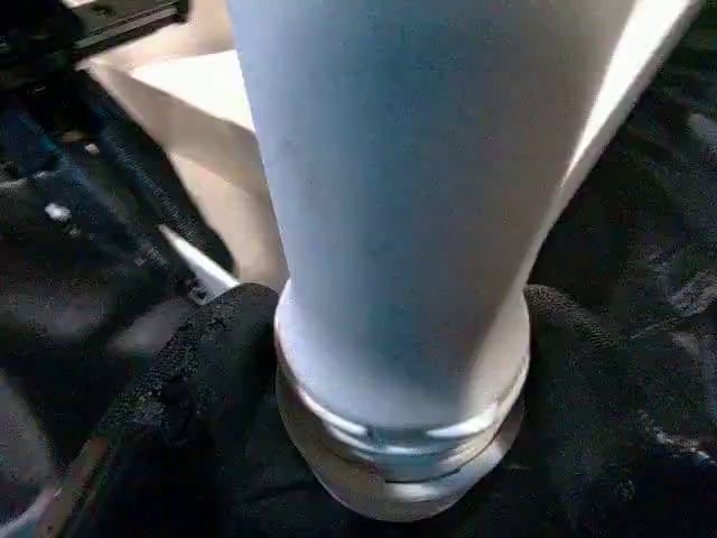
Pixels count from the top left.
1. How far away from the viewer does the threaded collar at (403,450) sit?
Around 8 centimetres.
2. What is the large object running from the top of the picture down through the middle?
It is a smooth, pale tube-like object with rings around its lower end.
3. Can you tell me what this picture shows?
A blurry close-up shows a smooth pale cylindrical object with a ringed end, surrounded by dark material, with beige and white surfaces behind it.
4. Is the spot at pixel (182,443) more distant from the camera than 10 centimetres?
No.
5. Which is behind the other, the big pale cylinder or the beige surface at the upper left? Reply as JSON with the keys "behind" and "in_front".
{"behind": "beige surface", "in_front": "pale cylinder"}
